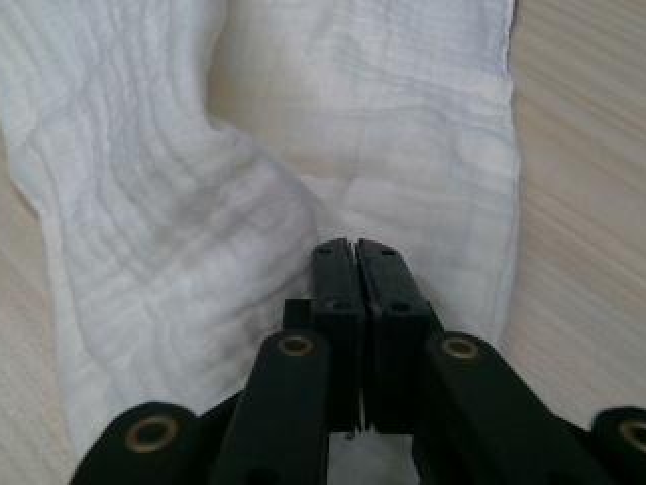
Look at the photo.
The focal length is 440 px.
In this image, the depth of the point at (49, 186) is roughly 4.4in.
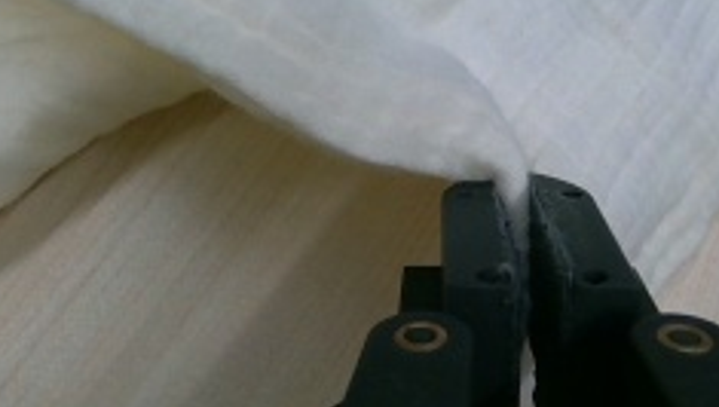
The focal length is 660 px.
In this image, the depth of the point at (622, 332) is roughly 2.9in.
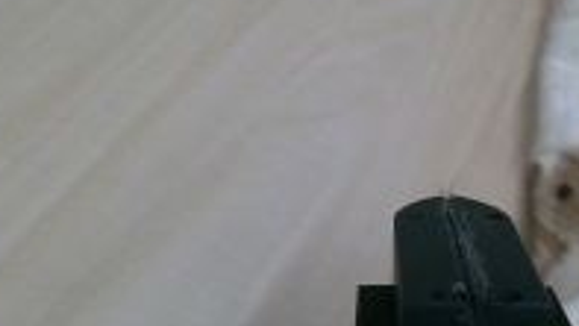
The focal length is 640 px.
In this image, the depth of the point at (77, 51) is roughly 8.5in.
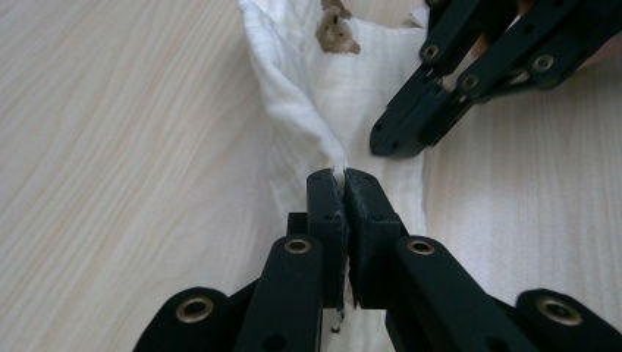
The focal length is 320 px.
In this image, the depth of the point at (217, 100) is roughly 8.0in.
